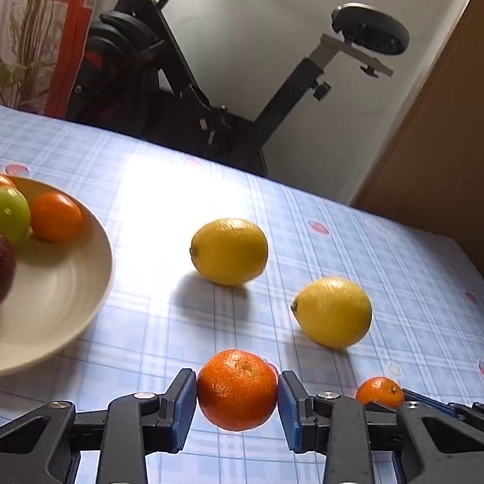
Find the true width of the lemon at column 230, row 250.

6.0cm

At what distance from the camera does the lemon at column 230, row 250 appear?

28.7cm

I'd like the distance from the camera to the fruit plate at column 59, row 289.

24.7cm

